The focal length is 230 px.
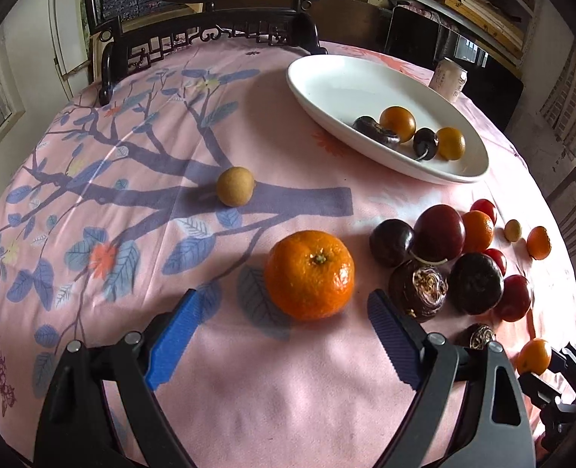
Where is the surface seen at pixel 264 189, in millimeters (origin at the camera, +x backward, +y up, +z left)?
(-159, 31, 16)

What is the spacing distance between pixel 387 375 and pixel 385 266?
0.067 meters

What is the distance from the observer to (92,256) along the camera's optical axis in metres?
0.118

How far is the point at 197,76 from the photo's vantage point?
0.245 m

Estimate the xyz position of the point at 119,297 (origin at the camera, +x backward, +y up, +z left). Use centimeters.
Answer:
(-10.8, -3.8, 9.9)

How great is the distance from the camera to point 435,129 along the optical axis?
241 mm

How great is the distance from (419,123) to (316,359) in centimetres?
28.9

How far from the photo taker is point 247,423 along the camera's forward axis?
0.284 feet

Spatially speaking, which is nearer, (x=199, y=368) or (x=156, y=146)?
(x=199, y=368)

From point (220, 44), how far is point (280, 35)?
0.395ft

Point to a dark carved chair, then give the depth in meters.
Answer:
[208, 36], 0.276 meters

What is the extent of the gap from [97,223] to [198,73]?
9.77 inches

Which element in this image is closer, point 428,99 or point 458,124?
point 458,124

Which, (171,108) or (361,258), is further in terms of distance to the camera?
(171,108)

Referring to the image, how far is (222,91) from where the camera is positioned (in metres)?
0.222

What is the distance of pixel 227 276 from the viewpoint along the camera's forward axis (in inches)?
4.96

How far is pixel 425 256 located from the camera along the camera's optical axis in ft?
0.436

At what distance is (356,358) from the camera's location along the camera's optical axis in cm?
11.0

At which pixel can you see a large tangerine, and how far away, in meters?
(309,274), 0.101 meters
